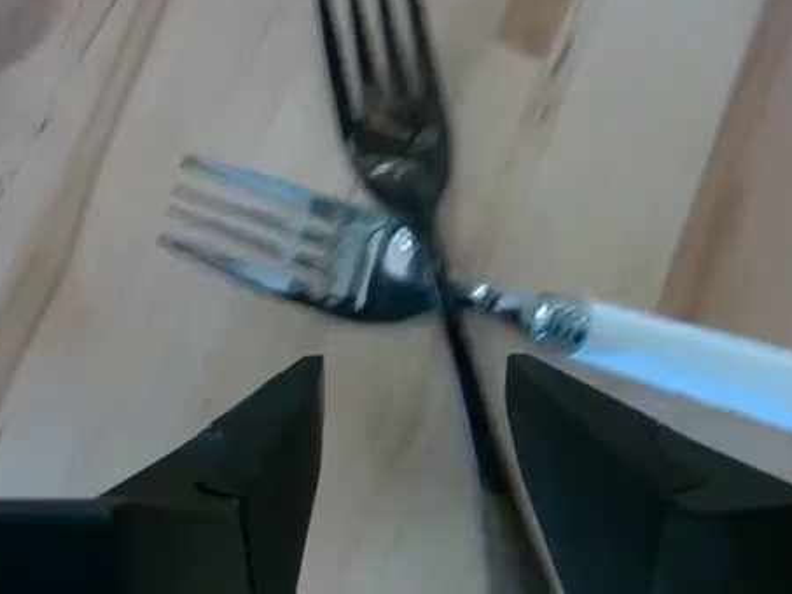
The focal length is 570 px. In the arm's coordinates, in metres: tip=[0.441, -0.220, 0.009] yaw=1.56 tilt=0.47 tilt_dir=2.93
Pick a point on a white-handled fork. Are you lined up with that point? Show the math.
White-handled fork: pixel (506, 306)
Going straight down, the gripper lands at: (408, 379)
Offset right in the image ~ 0.022 m
Offset up in the image ~ 0.016 m
Image right, in the arm's axes = (cos(yaw), sin(yaw)) = (cos(1.56), sin(1.56)) = (0.011, 1.000)
Image up, in the arm's axes = (-sin(yaw), cos(yaw)) = (-1.000, 0.011)
Move = offset right * image right + offset up * image up = 0.022 * (0.011, 1.000) + 0.016 * (-1.000, 0.011) = (-0.016, 0.022) m
Target = tip + move = (0.441, -0.220) + (-0.016, 0.022) = (0.425, -0.198) m
Length of the move = sqrt((-0.016)**2 + 0.022**2) = 0.027 m
Lined up (within 0.02 m)? 0.027 >= 0.02, so no
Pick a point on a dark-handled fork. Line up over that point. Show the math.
Dark-handled fork: pixel (392, 105)
Going straight down, the gripper lands at: (408, 379)
Offset right in the image ~ -0.004 m
Offset up in the image ~ 0.061 m
Image right, in the arm's axes = (cos(yaw), sin(yaw)) = (cos(1.56), sin(1.56)) = (0.011, 1.000)
Image up, in the arm's axes = (-sin(yaw), cos(yaw)) = (-1.000, 0.011)
Move = offset right * image right + offset up * image up = -0.004 * (0.011, 1.000) + 0.061 * (-1.000, 0.011) = (-0.061, -0.003) m
Target = tip + move = (0.441, -0.220) + (-0.061, -0.003) = (0.380, -0.223) m
Length of the move = sqrt((-0.061)**2 + (-0.003)**2) = 0.061 m
Lined up before moving (within 0.02 m)? 0.061 >= 0.02, so no
